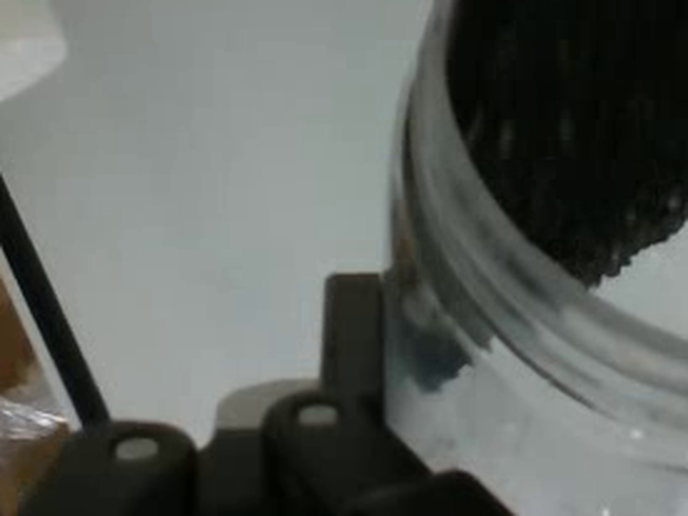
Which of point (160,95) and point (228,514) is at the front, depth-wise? Point (228,514).
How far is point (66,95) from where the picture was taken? 111.3 cm.
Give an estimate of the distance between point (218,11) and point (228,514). 95.2 cm.
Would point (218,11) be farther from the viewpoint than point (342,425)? Yes.
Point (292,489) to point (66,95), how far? 100.7 cm.
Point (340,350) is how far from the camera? 16.3 cm.
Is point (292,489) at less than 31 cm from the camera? Yes.
